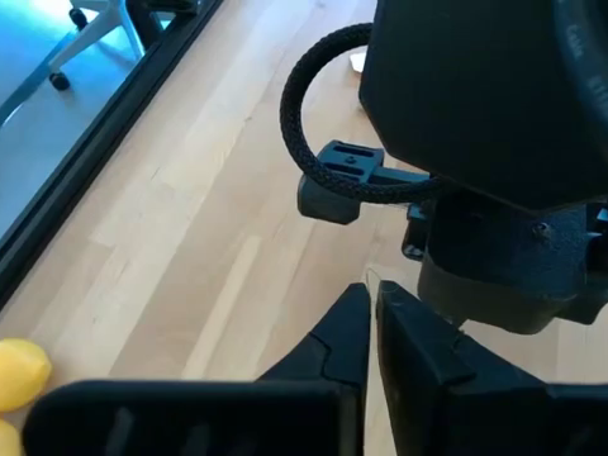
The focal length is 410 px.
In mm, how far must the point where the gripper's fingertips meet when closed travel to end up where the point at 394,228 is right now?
219

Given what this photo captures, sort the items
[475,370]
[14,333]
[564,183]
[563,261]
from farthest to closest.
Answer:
[14,333]
[563,261]
[564,183]
[475,370]

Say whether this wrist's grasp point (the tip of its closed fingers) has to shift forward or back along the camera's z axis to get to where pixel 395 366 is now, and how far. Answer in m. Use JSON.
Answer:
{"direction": "back", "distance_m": 0.031}

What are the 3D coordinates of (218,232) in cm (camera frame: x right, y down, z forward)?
(-6.7, 0.4, 33.1)

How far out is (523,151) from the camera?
0.087 m

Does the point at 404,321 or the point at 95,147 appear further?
the point at 95,147

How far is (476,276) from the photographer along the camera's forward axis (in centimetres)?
12.5

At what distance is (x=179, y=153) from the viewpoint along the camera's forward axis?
0.373 m

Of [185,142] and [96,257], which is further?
[185,142]

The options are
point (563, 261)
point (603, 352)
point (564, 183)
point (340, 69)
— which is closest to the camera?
point (564, 183)

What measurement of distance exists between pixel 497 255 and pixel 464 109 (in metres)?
0.059

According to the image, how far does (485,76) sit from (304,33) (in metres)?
0.402

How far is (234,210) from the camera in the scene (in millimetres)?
339

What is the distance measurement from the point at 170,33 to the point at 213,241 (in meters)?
0.248

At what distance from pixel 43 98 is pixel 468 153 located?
200.5cm

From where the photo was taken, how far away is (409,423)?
0.228 ft

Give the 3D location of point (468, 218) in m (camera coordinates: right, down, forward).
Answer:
(0.055, -0.003, 0.134)

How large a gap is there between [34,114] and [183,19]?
1545mm

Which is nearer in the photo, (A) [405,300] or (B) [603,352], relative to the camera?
(A) [405,300]

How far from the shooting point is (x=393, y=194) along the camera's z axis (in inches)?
5.17

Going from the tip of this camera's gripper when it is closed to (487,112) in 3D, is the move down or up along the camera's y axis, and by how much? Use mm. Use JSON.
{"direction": "up", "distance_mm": 45}

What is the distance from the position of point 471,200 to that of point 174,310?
0.234 meters

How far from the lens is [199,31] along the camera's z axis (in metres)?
0.451

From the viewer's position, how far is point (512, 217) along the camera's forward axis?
131mm

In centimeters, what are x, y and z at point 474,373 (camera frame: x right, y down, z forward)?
(2.6, 2.2, 6.0)

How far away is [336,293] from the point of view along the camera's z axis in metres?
0.298

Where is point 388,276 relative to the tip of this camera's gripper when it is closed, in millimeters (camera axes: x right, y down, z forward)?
(45, 16, 192)
